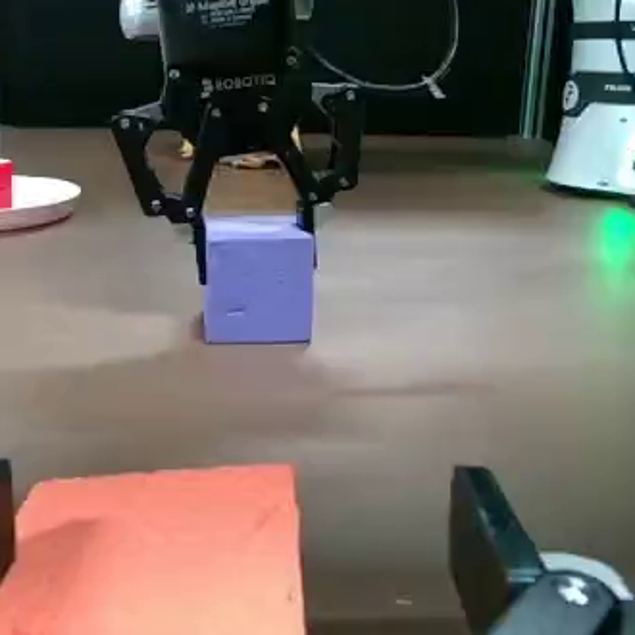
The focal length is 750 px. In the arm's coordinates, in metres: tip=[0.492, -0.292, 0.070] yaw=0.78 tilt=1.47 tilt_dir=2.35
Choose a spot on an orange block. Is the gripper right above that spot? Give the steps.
Orange block: pixel (151, 582)
Where the gripper would land: (237, 510)
Gap right in the image ~ -0.014 m
Gap up in the image ~ -0.021 m
Image right, in the arm's axes = (cos(yaw), sin(yaw)) = (cos(0.78), sin(0.78)) = (0.711, 0.703)
Image up, in the arm's axes = (-sin(yaw), cos(yaw)) = (-0.703, 0.711)
Move = gap right * image right + gap up * image up = -0.014 * (0.711, 0.703) + (-0.021) * (-0.703, 0.711) = (0.005, -0.025) m
New position = tip + move = (0.492, -0.292) + (0.005, -0.025) = (0.497, -0.317) m
Length of the move = sqrt(0.005**2 + (-0.025)**2) = 0.025 m
Lined up (within 0.02 m)? 0.025 >= 0.02, so no
